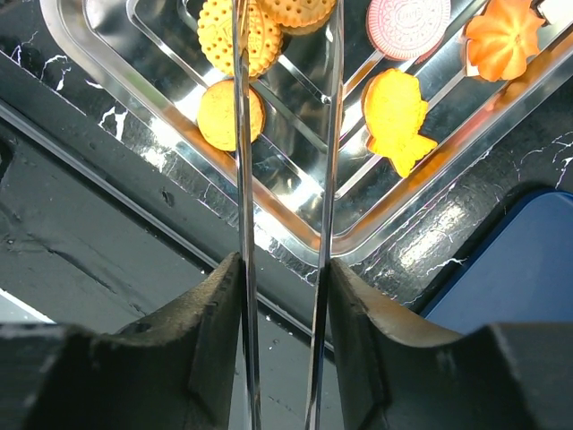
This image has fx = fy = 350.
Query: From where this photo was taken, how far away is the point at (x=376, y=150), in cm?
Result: 21.1 centimeters.
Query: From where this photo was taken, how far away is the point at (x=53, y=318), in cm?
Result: 28.4 centimeters.
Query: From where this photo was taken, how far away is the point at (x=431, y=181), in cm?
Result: 22.1 centimeters.
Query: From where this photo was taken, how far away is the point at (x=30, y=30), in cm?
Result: 21.6 centimeters.
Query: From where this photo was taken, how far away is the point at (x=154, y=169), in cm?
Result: 25.9 centimeters.
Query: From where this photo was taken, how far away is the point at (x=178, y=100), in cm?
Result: 22.4 centimeters.
